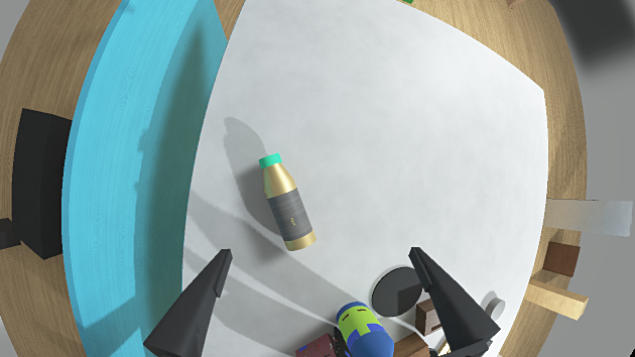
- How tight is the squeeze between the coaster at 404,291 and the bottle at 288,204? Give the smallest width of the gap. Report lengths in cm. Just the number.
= 14
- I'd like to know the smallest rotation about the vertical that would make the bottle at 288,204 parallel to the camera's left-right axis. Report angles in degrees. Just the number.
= 70
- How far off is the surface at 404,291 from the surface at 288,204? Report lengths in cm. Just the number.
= 27
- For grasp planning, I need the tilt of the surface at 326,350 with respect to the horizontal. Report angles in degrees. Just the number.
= 90
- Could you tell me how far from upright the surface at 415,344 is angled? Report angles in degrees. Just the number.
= 1
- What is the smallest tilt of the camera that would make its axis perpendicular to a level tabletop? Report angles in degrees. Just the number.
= 9
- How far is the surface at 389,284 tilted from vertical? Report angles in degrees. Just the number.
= 90
